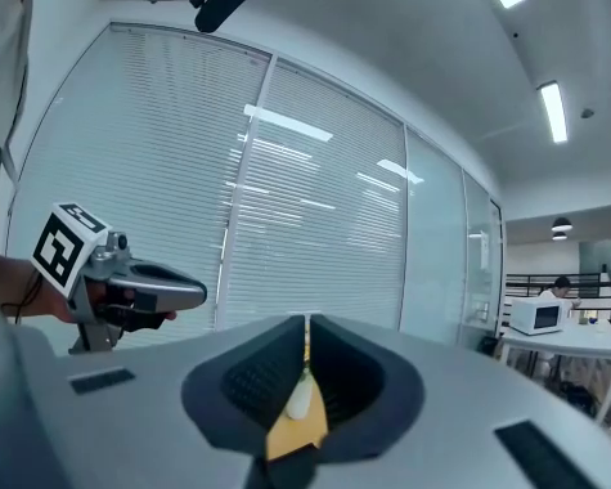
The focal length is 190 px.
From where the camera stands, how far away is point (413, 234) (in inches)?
51.13

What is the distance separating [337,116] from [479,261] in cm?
245.5

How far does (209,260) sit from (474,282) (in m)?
2.71

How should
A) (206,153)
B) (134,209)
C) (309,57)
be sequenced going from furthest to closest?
(309,57), (206,153), (134,209)

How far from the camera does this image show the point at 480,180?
2.09m

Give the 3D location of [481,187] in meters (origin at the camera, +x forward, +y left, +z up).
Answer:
(2.136, -2.532, 0.742)

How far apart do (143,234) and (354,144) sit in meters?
1.18

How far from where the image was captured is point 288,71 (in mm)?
868

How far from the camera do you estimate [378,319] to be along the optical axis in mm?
1159

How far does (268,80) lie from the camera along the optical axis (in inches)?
31.97

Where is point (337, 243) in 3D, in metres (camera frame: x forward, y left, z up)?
(1.008, -0.168, 0.002)

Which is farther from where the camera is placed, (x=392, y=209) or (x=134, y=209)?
(x=392, y=209)

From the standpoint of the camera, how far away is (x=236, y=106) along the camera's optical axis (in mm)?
759

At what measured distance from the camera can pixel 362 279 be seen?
1088 mm

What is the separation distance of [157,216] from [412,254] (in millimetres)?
1497

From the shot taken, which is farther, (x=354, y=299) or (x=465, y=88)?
(x=465, y=88)

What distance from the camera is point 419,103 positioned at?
144.5 cm

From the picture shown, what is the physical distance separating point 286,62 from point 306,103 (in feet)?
1.01

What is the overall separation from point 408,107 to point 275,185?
1.47 m

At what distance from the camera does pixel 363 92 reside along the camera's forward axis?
3.518 ft

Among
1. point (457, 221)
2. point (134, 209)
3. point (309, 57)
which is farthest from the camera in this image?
point (457, 221)

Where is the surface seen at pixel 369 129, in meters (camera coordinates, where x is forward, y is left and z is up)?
(1.132, -0.440, 0.767)
